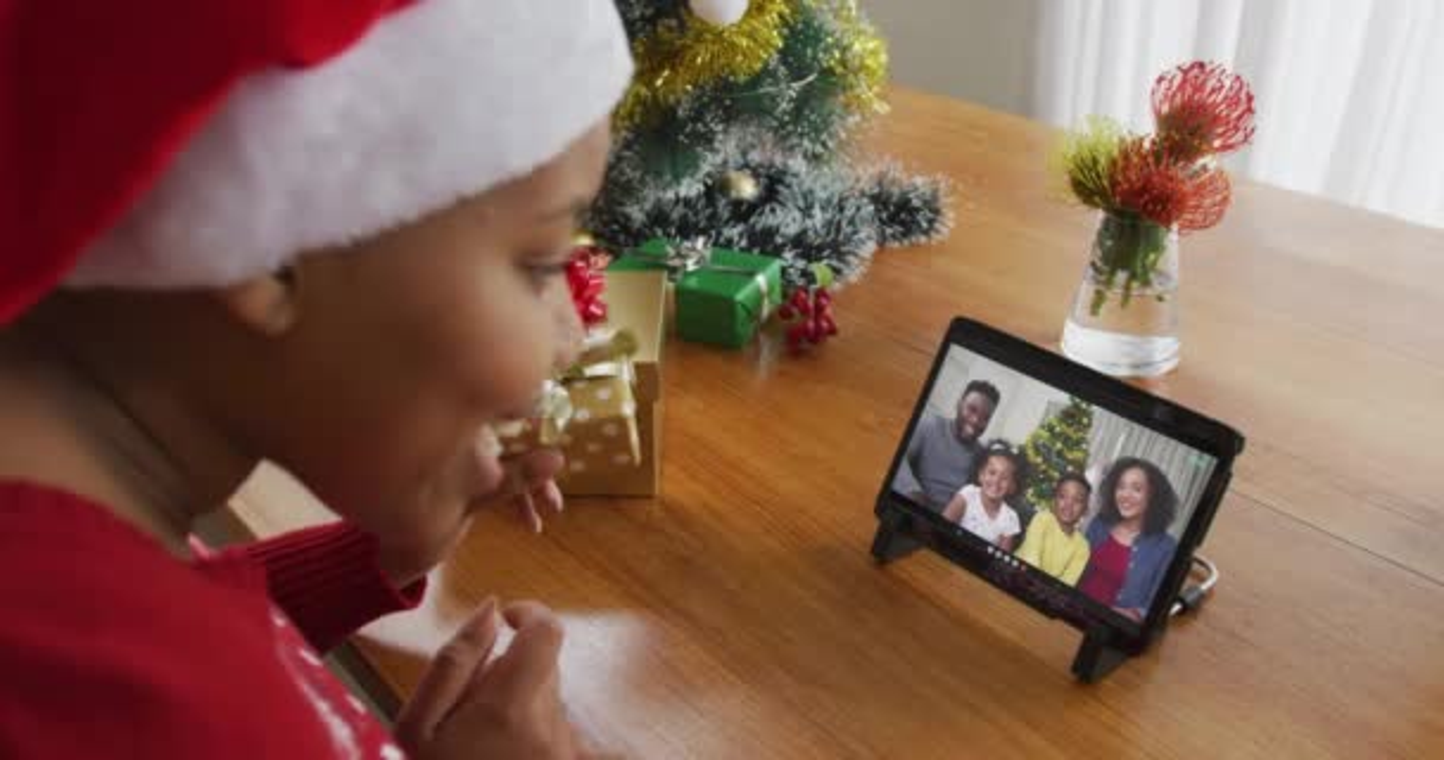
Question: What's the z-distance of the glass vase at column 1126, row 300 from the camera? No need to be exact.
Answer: 1.78 m.

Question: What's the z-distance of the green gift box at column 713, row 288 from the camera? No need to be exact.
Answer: 1.84 m.

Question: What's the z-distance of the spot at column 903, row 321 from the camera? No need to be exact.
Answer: 1.91 m.

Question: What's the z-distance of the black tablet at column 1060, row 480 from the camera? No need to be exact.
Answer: 1.47 m.

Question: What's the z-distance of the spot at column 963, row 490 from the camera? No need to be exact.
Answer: 1.52 m.

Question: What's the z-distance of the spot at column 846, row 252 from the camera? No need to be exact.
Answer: 2.01 m.

